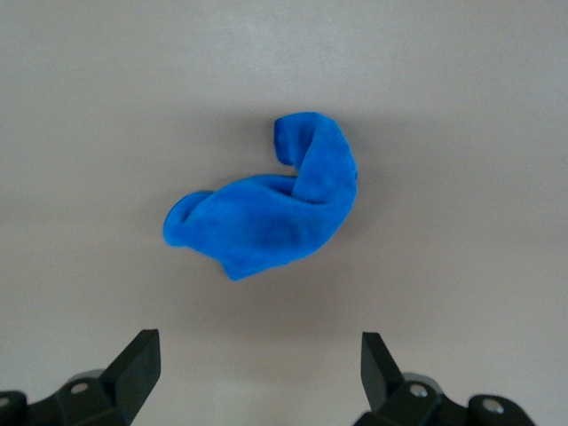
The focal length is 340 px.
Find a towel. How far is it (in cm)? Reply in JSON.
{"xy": [263, 222], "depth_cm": 35.0}
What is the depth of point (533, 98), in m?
0.34
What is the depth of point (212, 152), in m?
0.36
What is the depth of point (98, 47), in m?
0.33
